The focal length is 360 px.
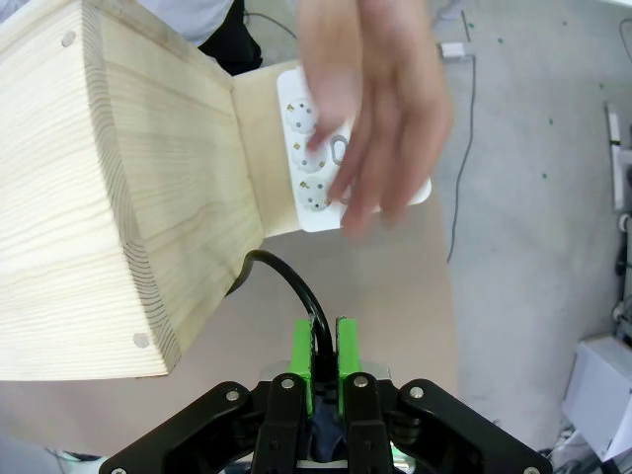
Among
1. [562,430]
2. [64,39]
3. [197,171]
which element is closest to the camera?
[64,39]

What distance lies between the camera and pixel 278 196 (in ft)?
1.37

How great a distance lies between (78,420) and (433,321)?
736 millimetres

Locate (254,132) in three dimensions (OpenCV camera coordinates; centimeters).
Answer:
(-7.3, -13.2, 40.3)

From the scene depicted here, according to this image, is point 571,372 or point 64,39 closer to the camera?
point 64,39

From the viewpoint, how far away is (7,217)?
131mm

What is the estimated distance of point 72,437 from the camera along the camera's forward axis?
59.6 centimetres

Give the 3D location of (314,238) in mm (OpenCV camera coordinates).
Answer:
(-3, -8, 482)

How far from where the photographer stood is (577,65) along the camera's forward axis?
4.037ft

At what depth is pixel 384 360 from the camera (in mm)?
523

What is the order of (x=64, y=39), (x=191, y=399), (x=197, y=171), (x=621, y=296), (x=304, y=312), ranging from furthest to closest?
(x=621, y=296) → (x=191, y=399) → (x=304, y=312) → (x=197, y=171) → (x=64, y=39)

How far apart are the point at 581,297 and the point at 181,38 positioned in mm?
2004

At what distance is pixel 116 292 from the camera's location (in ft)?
0.45

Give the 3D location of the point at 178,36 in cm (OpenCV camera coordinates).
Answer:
(-10.7, -16.1, 22.9)

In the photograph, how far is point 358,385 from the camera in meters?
0.10

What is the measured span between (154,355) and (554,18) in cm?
195.3

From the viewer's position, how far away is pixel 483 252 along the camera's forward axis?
4.785 ft

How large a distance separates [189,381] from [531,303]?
1.59 metres

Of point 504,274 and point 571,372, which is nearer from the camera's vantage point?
point 504,274

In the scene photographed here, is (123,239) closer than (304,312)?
Yes

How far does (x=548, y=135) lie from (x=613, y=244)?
0.73 m

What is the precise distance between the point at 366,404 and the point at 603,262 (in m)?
2.02

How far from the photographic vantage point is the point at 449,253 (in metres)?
1.47
